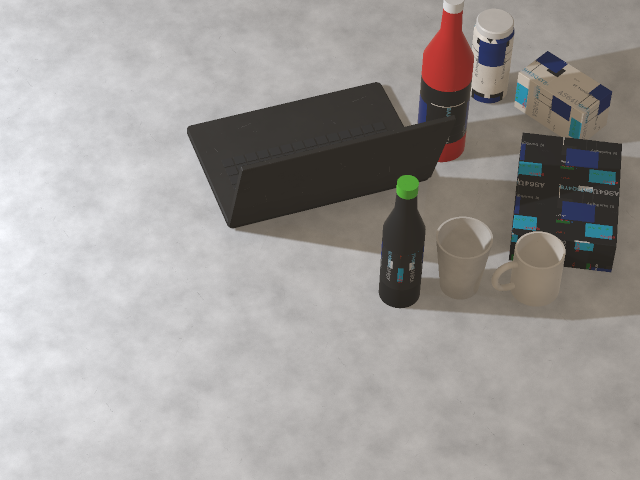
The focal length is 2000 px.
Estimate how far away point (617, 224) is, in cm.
292.5
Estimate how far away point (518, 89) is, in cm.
313.6
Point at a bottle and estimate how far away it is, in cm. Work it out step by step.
Pixel: (448, 78)
Opposite edges: (421, 78), (471, 82)
Size in pixels = √((471 − 421)² + (82 − 78)²) = 50 px
Physical size ≈ 7.6 cm
Depth = focal length × physical size ÷ size in pixels = 2000 × 7.6 ÷ 50 = 304.0 cm
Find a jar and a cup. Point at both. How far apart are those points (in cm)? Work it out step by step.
Jar: pixel (492, 55), depth ≈ 308.7 cm
Cup: pixel (462, 255), depth ≈ 291.4 cm
Difference in the image plane ≈ 31.2 cm
Depth difference = 308.7 − 291.4 = 17.3 cm
Distance = √(difference in the image plane² + depth difference²) = √(31.2² + 17.3²) = 35.7 cm
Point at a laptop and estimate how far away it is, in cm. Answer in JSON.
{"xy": [318, 166], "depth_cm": 286.7}
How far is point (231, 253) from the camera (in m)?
2.950
